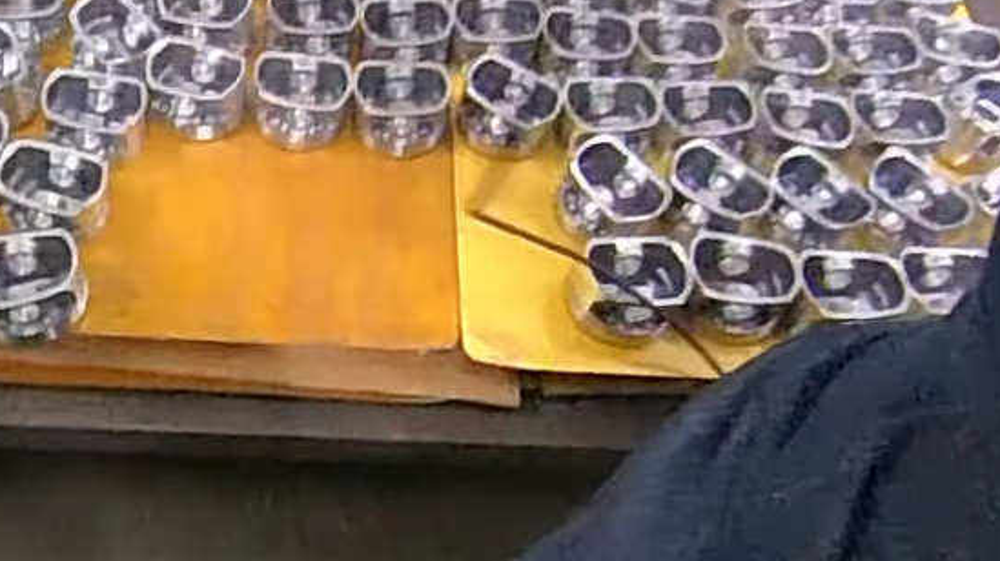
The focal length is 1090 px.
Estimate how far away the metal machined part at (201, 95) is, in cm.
87.0
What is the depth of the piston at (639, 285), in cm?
77.8
